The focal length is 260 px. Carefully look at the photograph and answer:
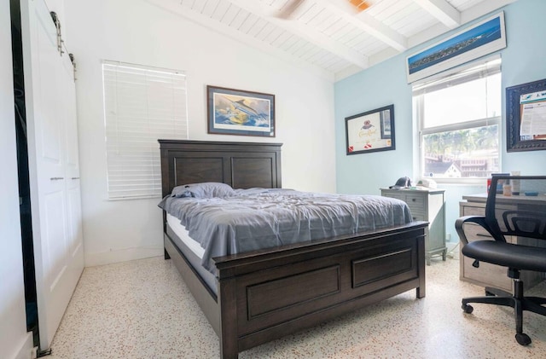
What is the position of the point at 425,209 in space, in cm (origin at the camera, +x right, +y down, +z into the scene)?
(163, 32, 284)

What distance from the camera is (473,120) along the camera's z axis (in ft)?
9.54

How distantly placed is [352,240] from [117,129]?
289 cm

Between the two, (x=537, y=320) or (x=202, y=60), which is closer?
(x=537, y=320)

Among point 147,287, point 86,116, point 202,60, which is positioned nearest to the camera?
point 147,287

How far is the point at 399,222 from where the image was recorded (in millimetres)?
2043

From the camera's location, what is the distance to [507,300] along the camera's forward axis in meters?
1.68

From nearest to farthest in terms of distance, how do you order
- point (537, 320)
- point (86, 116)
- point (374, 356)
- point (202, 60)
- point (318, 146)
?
point (374, 356)
point (537, 320)
point (86, 116)
point (202, 60)
point (318, 146)

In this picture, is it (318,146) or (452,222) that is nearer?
(452,222)

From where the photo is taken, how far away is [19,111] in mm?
1542

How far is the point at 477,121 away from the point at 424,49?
107cm

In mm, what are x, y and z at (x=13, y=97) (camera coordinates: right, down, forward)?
(-1383, -436, 1409)

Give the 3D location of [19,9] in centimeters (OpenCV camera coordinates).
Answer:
(-150, -100, 156)

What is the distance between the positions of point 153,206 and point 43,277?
1.78 m

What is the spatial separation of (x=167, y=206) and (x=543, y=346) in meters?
2.98

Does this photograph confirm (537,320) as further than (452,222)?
No

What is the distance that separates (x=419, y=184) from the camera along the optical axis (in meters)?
3.14

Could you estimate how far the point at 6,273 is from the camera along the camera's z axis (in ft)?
4.11

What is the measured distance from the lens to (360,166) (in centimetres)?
417

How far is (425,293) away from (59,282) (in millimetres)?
2729

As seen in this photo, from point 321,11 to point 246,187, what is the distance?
2.38m

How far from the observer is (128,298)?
2.18 m

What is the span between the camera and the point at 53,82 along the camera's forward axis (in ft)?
6.39
